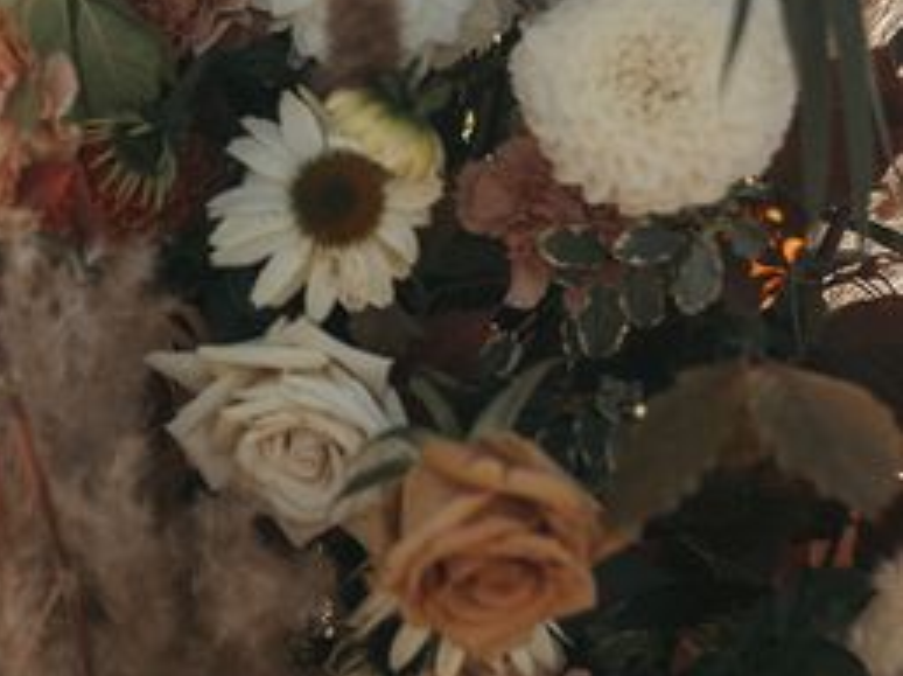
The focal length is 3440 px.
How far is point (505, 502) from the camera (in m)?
0.88
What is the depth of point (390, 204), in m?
0.97
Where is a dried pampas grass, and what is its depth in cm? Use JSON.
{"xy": [152, 642], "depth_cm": 92.8}
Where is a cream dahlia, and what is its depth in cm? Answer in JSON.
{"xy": [659, 78], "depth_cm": 92.3}
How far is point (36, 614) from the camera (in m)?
0.90
